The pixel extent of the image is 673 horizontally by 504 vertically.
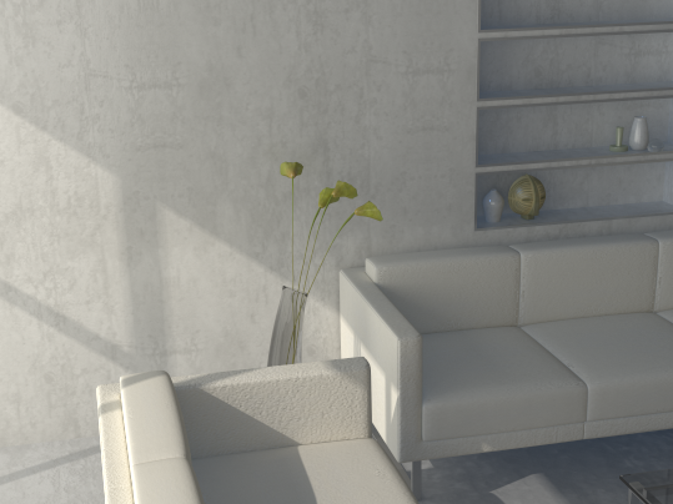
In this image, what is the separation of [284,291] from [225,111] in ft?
2.33

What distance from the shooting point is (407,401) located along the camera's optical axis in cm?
354

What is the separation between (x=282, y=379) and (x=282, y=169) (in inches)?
38.4

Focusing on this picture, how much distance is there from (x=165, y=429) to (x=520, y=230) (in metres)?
2.10

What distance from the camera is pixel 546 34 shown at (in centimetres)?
420

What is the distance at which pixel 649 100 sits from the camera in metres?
4.60

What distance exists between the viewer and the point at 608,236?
4344 millimetres

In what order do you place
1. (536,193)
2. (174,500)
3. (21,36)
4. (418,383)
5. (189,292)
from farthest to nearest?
(536,193) > (189,292) > (21,36) > (418,383) > (174,500)

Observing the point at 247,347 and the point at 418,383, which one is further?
the point at 247,347

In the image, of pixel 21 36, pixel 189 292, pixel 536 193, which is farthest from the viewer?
pixel 536 193

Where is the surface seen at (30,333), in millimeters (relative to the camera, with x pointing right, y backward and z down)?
(-1123, -4043, 300)

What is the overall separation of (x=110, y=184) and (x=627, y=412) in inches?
77.5

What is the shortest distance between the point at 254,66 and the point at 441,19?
0.71 metres

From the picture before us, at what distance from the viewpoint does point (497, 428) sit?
3.62m

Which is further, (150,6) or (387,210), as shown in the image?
(387,210)

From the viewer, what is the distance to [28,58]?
12.4 feet

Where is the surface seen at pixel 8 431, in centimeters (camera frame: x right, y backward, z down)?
(-123, -412, 67)

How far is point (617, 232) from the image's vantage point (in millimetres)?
4488

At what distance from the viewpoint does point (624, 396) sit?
3702 millimetres

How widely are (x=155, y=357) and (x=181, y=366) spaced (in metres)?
0.11

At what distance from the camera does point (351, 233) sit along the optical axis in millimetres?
4226

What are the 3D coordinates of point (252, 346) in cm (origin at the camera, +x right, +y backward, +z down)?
(-32, -425, 36)
